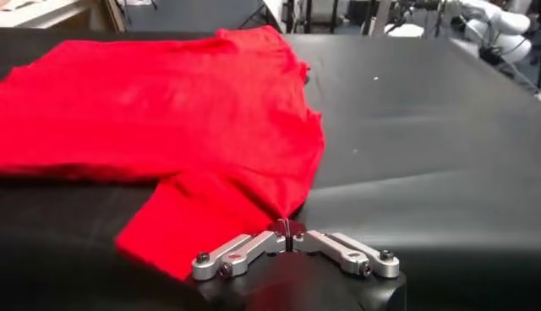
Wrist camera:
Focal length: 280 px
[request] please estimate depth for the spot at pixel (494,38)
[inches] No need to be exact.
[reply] Approx. 57 in.
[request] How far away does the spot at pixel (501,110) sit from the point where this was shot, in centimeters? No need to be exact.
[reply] Approx. 45 cm.
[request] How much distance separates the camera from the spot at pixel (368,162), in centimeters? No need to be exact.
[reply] Approx. 35 cm.
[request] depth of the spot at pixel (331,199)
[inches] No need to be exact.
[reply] Approx. 12 in.
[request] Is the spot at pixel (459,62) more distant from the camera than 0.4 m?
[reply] Yes.
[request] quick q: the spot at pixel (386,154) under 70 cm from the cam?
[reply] Yes.
